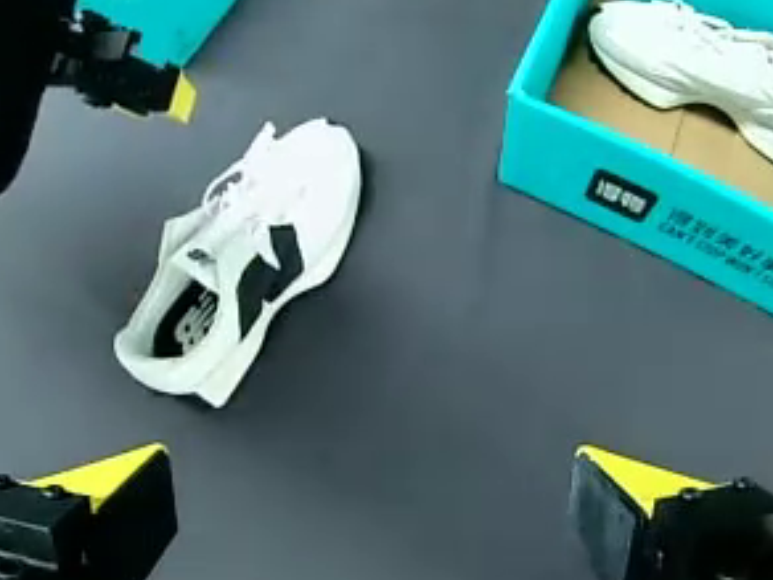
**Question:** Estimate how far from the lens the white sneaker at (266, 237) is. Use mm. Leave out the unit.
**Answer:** 452

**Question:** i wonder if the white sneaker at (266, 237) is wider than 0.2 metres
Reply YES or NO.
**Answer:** NO

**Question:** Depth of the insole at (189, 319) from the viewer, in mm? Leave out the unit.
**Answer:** 475

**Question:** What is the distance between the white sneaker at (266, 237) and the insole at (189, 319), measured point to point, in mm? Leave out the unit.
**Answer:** 107

